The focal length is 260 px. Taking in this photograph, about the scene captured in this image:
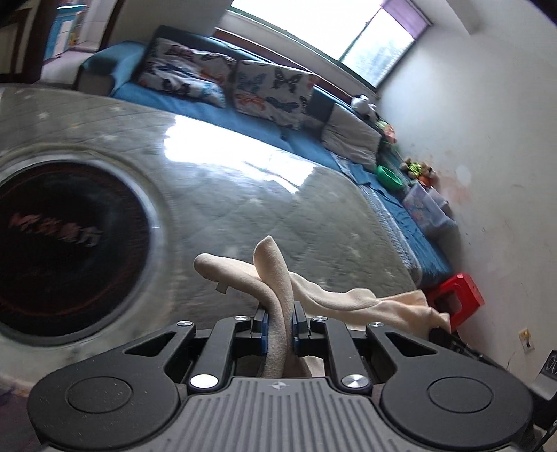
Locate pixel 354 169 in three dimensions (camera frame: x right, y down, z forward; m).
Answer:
(0.583, -0.585, 1.867)

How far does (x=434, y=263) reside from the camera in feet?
4.895

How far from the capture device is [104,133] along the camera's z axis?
0.292 meters

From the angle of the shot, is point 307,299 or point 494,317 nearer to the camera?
point 307,299

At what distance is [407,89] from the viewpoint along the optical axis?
7.124 feet

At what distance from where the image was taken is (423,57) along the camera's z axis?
1943 millimetres

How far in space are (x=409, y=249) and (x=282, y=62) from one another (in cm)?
184.7

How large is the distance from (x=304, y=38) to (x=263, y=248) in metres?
2.781

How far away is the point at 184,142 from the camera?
0.378 m

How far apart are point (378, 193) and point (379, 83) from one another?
1.785 m

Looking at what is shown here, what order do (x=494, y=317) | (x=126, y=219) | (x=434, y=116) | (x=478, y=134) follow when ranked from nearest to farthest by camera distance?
(x=126, y=219)
(x=494, y=317)
(x=478, y=134)
(x=434, y=116)

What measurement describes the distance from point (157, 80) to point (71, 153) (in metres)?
1.287

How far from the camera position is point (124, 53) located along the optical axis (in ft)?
2.838

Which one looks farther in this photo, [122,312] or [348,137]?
[348,137]

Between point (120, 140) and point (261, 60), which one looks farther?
point (261, 60)

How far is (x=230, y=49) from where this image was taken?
137.8cm

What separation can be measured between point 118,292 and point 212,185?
0.676ft

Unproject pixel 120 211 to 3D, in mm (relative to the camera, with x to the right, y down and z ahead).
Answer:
(-168, -36, 237)

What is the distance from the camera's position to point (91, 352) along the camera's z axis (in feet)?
0.466

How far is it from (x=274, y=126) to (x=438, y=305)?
1.666m

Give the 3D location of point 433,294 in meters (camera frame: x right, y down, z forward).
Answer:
(1.028, 0.326, 1.471)

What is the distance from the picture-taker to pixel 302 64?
210.8 centimetres

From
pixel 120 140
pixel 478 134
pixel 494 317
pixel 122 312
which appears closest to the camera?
pixel 122 312
